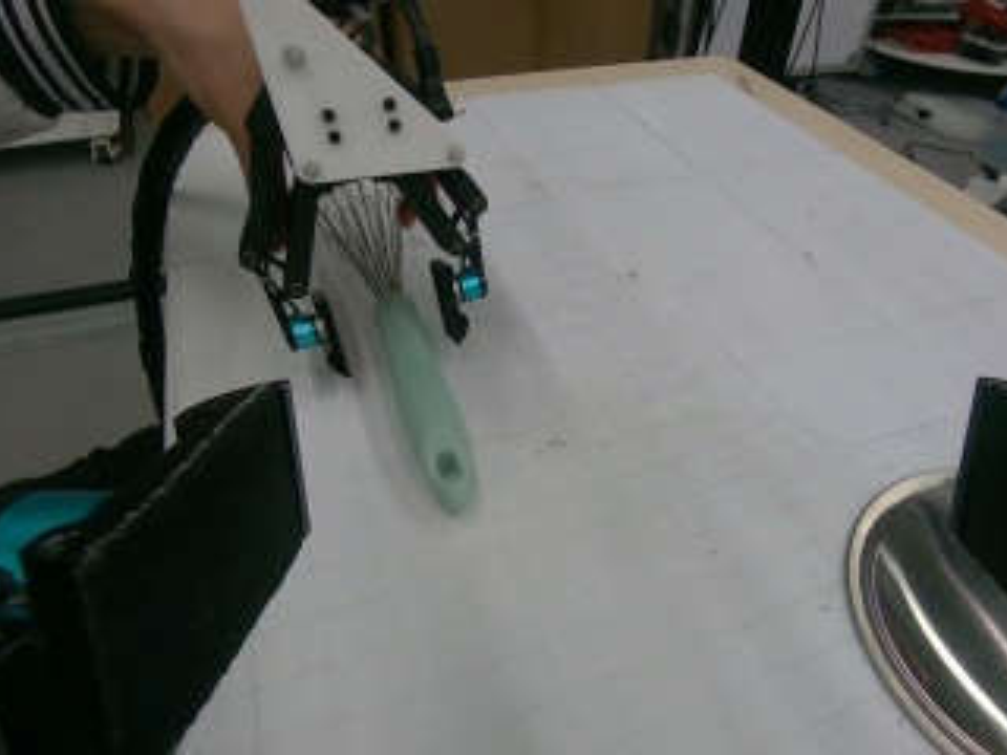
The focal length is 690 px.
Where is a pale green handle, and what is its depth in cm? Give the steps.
Pixel: (426, 404)
Edges: (400, 411), (447, 393)
Apparent size = sqrt((447 - 400)**2 + (411 - 393)**2) = 50 px
Actual size ~ 2.2 cm
Depth = focal length * actual size / apparent size = 690 * 2.2 / 50 = 30.4 cm
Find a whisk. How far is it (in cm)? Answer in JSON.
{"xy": [376, 206], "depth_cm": 45.4}
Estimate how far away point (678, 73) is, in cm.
73.4
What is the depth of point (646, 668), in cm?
23.4
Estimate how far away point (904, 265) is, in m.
0.435
